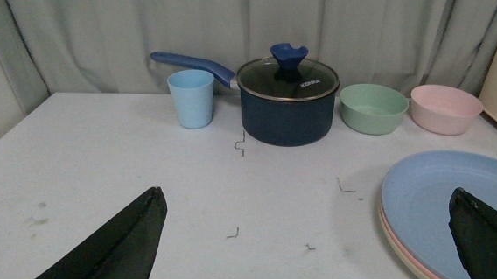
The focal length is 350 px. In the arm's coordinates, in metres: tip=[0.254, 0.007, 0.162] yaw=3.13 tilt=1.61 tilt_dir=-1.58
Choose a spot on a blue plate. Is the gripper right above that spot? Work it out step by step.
Blue plate: at (419, 185)
Spot straight below the gripper: below the picture
Offset right in the picture ≈ 0.201 m
Offset up in the picture ≈ 0.288 m
Picture right, in the arm's axes = (cos(yaw), sin(yaw)) = (cos(3.13), sin(3.13)) = (-1.000, 0.012)
Picture up, in the arm's axes = (-sin(yaw), cos(yaw)) = (-0.012, -1.000)
Move = offset right * picture right + offset up * picture up = 0.201 * (-1.000, 0.012) + 0.288 * (-0.012, -1.000) = (-0.204, -0.286) m
Target = tip + move = (0.254, 0.007) + (-0.204, -0.286) = (0.050, -0.279) m
Distance to move = sqrt((-0.204)^2 + (-0.286)^2) = 0.351 m
Lined up (within 0.02 m)? 0.351 >= 0.02, so no
